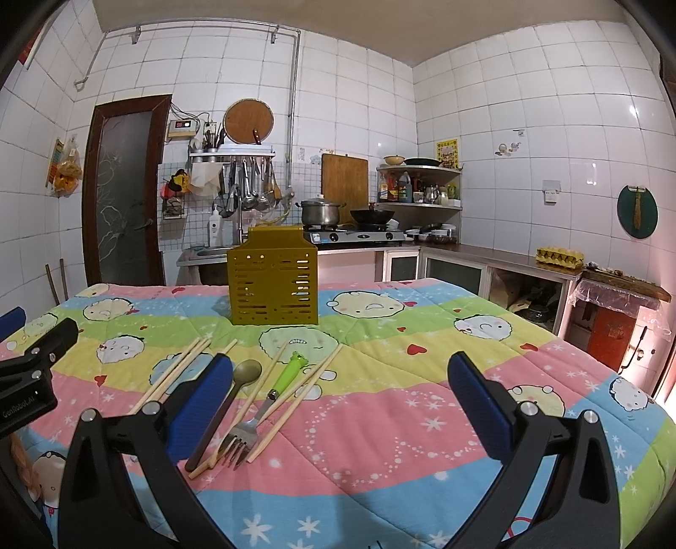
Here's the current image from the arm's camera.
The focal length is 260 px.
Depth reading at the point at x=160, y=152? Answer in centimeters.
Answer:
About 130.0 cm.
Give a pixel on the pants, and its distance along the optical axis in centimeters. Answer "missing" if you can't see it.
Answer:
missing
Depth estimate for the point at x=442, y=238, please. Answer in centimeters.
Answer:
About 195.1 cm.
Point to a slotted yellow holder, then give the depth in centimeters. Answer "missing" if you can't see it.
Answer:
x=273, y=281, 42.0 cm
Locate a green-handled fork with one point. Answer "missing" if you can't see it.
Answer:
x=271, y=401
